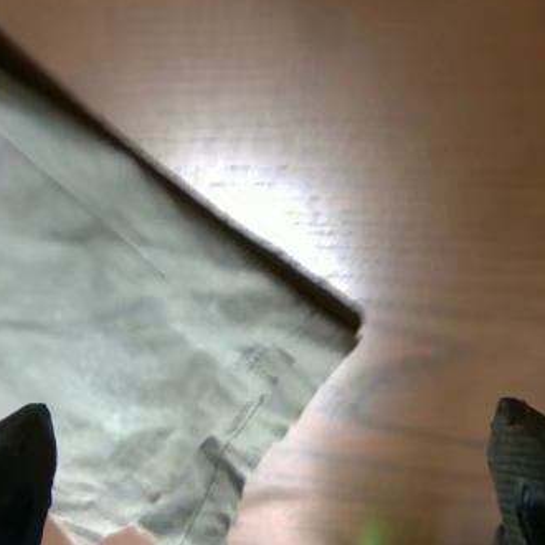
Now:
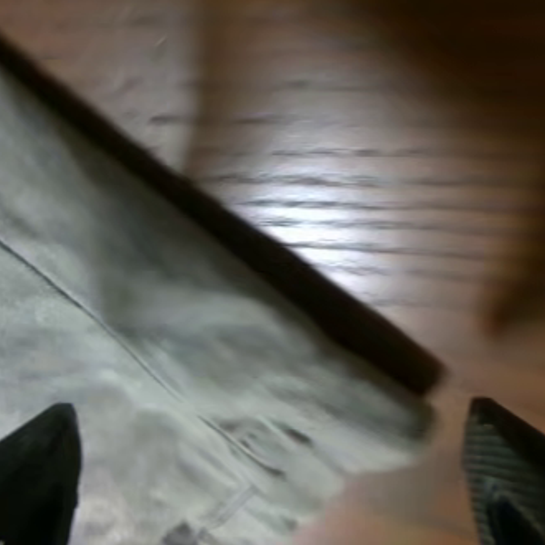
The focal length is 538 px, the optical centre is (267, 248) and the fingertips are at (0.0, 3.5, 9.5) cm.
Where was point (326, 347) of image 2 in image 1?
[298, 297]
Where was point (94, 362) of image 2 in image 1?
[172, 316]
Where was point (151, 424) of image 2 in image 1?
[199, 359]
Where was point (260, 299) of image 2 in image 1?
[264, 274]
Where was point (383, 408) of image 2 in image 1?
[327, 330]
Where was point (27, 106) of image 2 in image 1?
[152, 184]
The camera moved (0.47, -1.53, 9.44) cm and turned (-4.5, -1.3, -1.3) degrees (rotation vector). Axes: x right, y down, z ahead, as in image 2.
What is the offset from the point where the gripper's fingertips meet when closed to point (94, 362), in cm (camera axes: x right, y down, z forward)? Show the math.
Match in image 1: (172, 316)
Lens distortion: small
With the camera's turn undone = (172, 316) rotated by (4.5, 1.3, 1.3) degrees = (184, 271)
Parallax in y = 271 - 362 = -91 px
Pixels from centre = 271 - 248 = 23 px
Depth = (focal length * move down - pixels from centre * move ahead) / parallax = (538 * (-1.53) - 23 * 9.44) / (-91) = (-823.14 - 217.12) / (-91) = -1040.26 / (-91) = 11.4 cm
Right of the camera = (x - centre x) * depth / focal length = (94 - 267) * 11.4 / 538 = -3.7 cm
Down from the camera = (y - centre y) * depth / focal length = (362 - 248) * 11.4 / 538 = 2.4 cm
Offset = (right, down, depth) - fingertips = (-3.7, 2.4, 11.4) - (0.0, 3.5, 9.5) = (-3.7, -1.1, 1.9) cm
Between the fingers? no
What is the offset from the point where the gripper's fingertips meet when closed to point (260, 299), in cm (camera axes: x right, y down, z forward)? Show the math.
Match in image 1: (264, 274)
Lens distortion: small
With the camera's turn undone = (264, 274) rotated by (4.5, 1.3, 1.3) degrees = (276, 232)
Parallax in y = 232 - 299 = -67 px
Pixels from centre = 232 - 248 = -16 px
Depth = (focal length * move down - pixels from centre * move ahead) / parallax = (538 * (-1.53) - (-16) * 9.44) / (-67) = (-823.14 - (-151.04)) / (-67) = -672.1 / (-67) = 10.0 cm
Right of the camera = (x - centre x) * depth / focal length = (260 - 267) * 10.0 / 538 = -0.1 cm
Down from the camera = (y - centre y) * depth / focal length = (299 - 248) * 10.0 / 538 = 0.9 cm
Offset = (right, down, depth) - fingertips = (-0.1, 0.9, 10.0) - (0.0, 3.5, 9.5) = (-0.1, -2.6, 0.5) cm
Between the fingers? no
